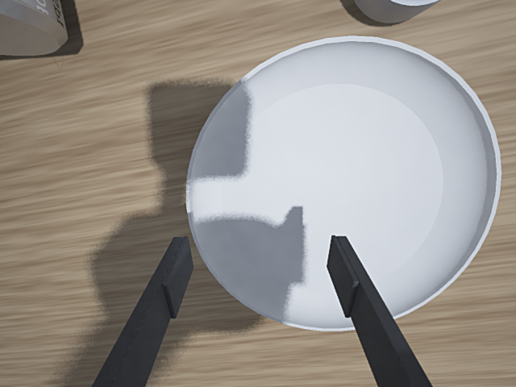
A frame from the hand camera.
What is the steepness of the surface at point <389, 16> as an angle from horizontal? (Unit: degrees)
84
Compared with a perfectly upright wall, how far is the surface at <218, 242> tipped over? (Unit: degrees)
56
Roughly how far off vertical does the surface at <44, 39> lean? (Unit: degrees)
0
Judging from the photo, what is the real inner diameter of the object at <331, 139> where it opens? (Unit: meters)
0.15
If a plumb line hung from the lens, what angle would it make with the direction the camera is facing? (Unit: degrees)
16
